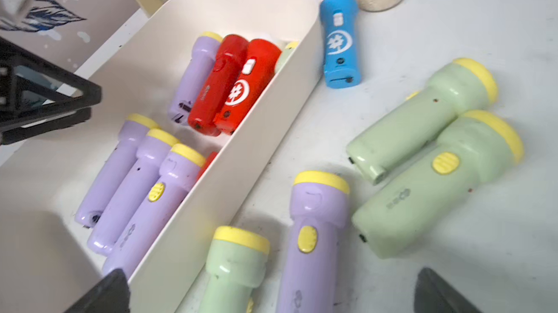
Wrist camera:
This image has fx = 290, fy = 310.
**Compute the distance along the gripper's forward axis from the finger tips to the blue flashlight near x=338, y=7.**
Approximately 29.3 centimeters.

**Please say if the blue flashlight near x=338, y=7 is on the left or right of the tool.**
Right, as far as I can tell.

